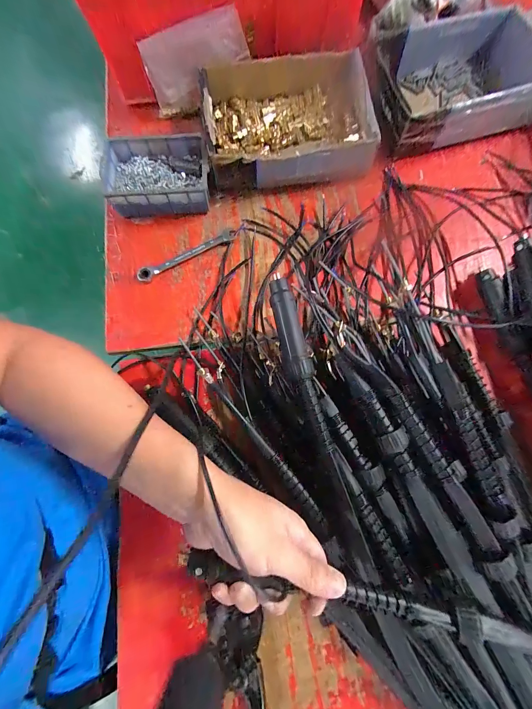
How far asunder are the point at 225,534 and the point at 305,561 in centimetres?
7.0

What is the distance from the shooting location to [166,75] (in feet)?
1.592

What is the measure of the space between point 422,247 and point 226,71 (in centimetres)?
40.1

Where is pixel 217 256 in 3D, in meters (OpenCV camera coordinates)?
(-0.071, -0.144, 0.432)

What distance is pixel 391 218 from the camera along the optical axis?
439mm

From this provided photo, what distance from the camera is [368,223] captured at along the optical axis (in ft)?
1.429

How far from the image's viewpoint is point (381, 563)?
281 millimetres

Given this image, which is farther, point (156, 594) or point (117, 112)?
point (117, 112)

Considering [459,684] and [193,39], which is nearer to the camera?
[459,684]

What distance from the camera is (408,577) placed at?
10.83 inches

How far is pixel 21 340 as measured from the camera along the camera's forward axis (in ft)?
0.920

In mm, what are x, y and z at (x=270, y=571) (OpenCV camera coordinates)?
(4, 169, 229)

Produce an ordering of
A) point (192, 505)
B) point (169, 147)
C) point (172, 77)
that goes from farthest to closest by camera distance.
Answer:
point (172, 77) → point (169, 147) → point (192, 505)

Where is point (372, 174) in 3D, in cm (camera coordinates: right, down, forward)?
(16.4, -27.8, 45.4)

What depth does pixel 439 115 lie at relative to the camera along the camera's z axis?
1.356ft

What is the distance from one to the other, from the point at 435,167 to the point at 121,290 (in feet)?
1.701

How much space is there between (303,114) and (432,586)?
645mm

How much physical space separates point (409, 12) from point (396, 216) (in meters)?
0.372

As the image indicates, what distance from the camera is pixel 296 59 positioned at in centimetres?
43.8

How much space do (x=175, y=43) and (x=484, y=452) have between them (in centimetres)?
68.6

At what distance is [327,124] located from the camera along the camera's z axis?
0.472 metres

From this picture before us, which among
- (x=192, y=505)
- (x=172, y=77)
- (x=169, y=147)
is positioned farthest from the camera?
(x=172, y=77)

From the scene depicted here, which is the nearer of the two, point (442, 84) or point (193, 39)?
point (193, 39)
